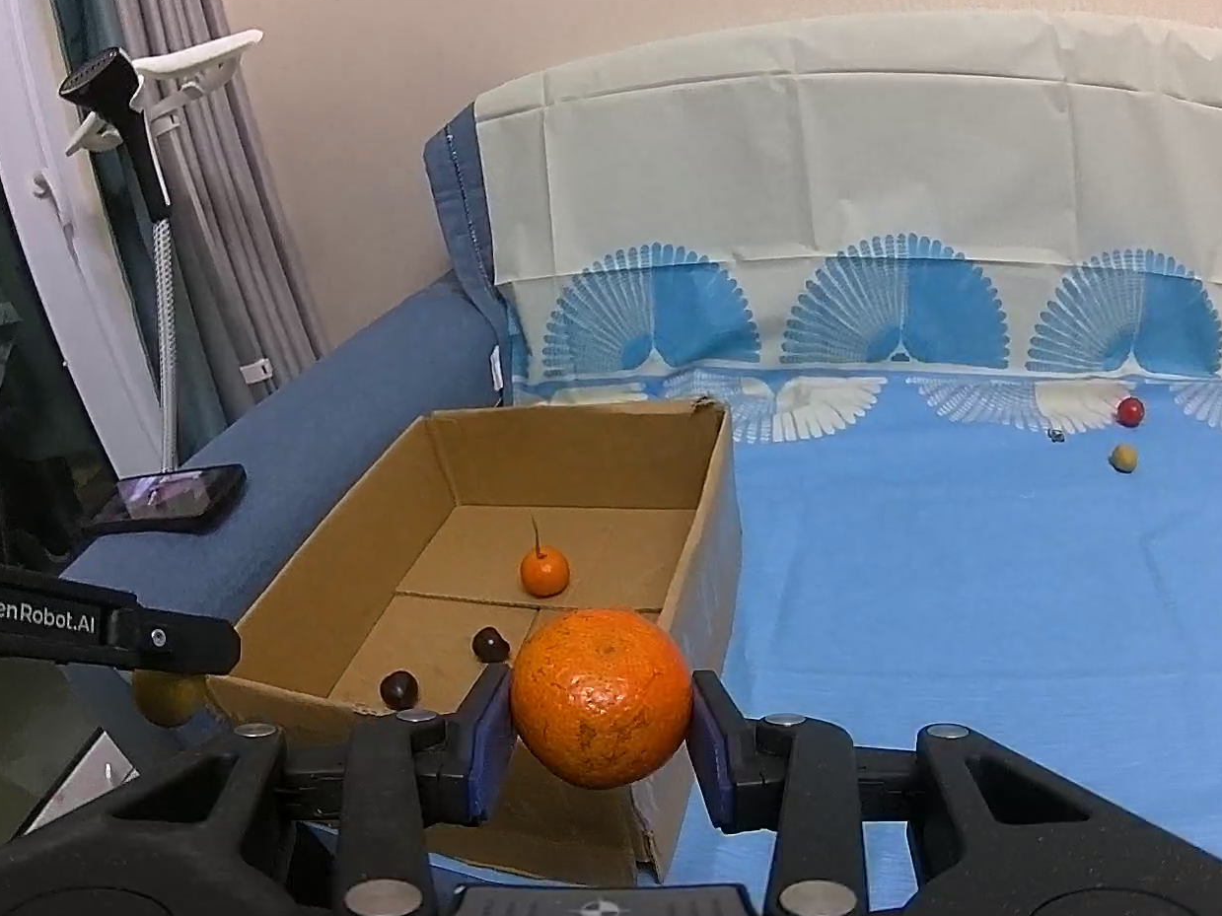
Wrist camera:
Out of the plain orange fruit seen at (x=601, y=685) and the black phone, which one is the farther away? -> The black phone
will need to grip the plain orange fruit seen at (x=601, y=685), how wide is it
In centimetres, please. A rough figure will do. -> 3 cm
